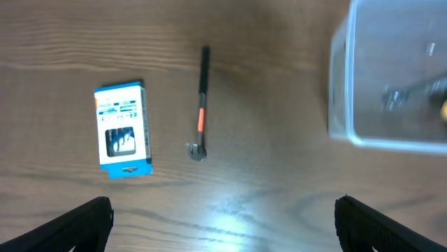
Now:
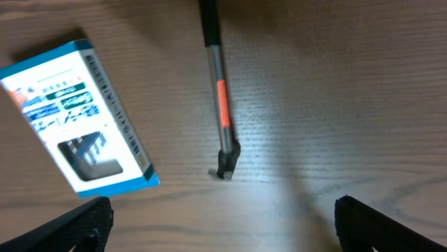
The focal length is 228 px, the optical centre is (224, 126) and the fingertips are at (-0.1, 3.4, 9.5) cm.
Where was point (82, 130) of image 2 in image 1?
[123, 124]
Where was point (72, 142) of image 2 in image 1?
[113, 131]
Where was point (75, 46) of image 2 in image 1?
[139, 84]
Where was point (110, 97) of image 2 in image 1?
[144, 111]
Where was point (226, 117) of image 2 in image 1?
[201, 127]
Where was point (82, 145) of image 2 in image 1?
[117, 136]
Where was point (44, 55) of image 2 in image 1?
[121, 85]
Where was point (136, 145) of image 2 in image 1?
[147, 141]
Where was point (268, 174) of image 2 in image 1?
[220, 176]
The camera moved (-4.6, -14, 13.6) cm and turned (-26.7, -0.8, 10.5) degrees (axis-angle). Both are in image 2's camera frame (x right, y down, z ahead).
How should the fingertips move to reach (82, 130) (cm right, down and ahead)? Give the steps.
Match in image 1: (123, 124)
Lens distortion: small
Without the rotation = (123, 124) rotated by (26.7, 0.8, -10.5) degrees = (108, 31)
Shift in y = 31 − 130 = -99 px
Pixels from centre = 31 − 126 = -95 px
Depth = (focal length × move down − pixels from centre × move ahead) ÷ shift = (228 × (-14) − (-95) × 13.6) ÷ (-99) = (-3192 − (-1292)) ÷ (-99) = -1900 ÷ (-99) = 19.2 cm
Right of the camera ≈ -12.2 cm
Down from the camera ≈ 0.4 cm
From the fingertips = (right, down, depth) − fingertips = (-12.2, 0.4, 19.2) − (-0.1, 3.4, 9.5) = (-12.1, -3.0, 9.7) cm
Between the fingers? no
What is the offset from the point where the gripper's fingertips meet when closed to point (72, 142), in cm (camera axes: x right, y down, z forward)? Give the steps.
Match in image 1: (113, 131)
Lens distortion: small
Without the rotation = (113, 131) rotated by (26.7, 0.8, -10.5) degrees = (101, 41)
Shift in y = 41 − 142 = -101 px
Pixels from centre = 41 − 126 = -85 px
Depth = (focal length × move down − pixels from centre × move ahead) ÷ shift = (228 × (-14) − (-85) × 13.6) ÷ (-101) = (-3192 − (-1156)) ÷ (-101) = -2036 ÷ (-101) = 20.2 cm
Right of the camera ≈ -13.7 cm
Down from the camera ≈ 1.5 cm
From the fingertips = (right, down, depth) − fingertips = (-13.7, 1.5, 20.2) − (-0.1, 3.4, 9.5) = (-13.6, -1.9, 10.7) cm
Between the fingers? no
